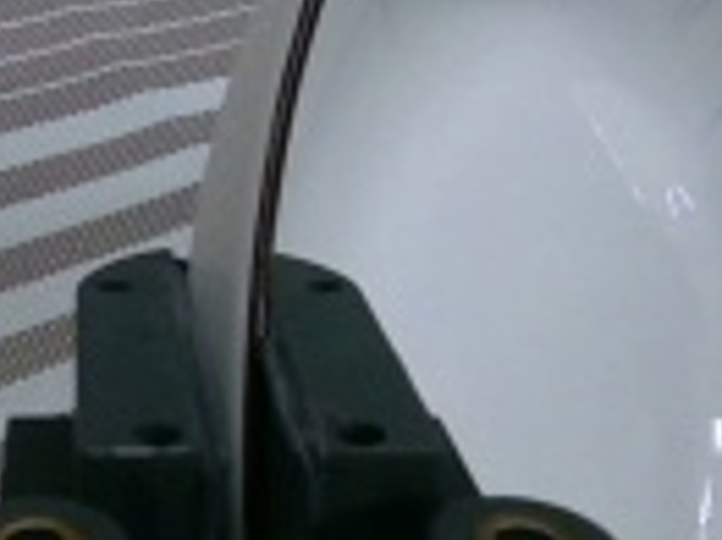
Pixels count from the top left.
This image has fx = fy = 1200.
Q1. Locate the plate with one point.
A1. (609, 250)

